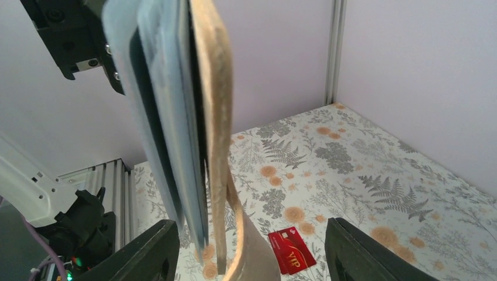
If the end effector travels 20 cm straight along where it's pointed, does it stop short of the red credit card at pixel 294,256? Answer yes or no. Yes.
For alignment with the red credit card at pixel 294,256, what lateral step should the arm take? Right: 73 mm.
